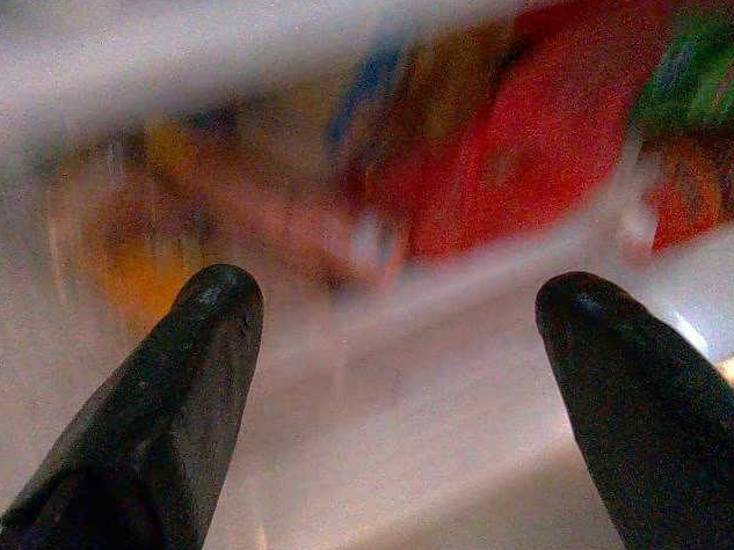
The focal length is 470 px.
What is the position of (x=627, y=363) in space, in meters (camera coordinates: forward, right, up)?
(0.071, 0.040, -0.013)

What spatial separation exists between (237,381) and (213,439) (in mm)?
15

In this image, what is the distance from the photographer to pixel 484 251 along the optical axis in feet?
0.882

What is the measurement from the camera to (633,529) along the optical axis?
0.072m

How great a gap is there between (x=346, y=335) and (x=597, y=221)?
157 mm

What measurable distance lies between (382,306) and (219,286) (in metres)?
0.192

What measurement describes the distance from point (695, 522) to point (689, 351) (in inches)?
0.91

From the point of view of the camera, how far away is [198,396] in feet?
0.215

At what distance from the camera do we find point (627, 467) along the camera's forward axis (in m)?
0.073

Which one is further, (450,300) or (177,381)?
(450,300)

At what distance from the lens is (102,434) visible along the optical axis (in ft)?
0.189

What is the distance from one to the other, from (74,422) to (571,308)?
0.271 feet

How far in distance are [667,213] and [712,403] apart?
0.838ft

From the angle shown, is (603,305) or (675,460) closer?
(675,460)

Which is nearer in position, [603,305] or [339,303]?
[603,305]

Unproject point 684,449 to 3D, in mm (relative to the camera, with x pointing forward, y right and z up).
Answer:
(60, 41, -22)

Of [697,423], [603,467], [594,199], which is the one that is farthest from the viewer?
[594,199]

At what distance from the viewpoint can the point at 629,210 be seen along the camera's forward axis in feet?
0.874

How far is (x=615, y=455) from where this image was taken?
0.076 metres

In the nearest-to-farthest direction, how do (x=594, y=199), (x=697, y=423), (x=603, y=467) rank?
(x=697, y=423) < (x=603, y=467) < (x=594, y=199)

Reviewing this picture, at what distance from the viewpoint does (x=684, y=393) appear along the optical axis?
62 mm

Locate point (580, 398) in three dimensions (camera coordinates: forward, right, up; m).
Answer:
(0.088, 0.040, -0.023)

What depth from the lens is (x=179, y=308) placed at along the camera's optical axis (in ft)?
0.266
